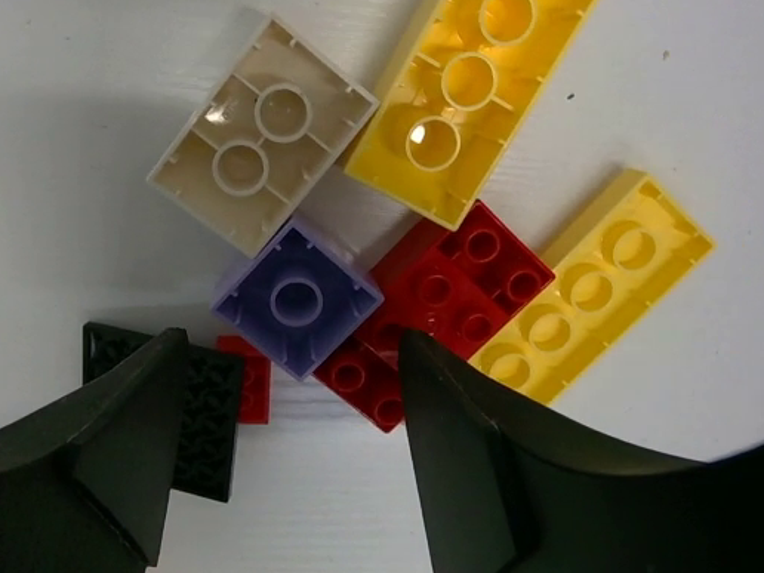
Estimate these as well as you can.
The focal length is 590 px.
To correct an aim that landed on the yellow lego seen at (632, 243) when the purple lego seen at (296, 299) was the target, which way in the image should it move, left or right?
(a) left
(b) right
a
Packing a shelf left to right in the order shown in the photo, does the purple lego seen at (296, 299) go in after or before the yellow lego seen at (632, 243)?
(a) after
(b) before
b
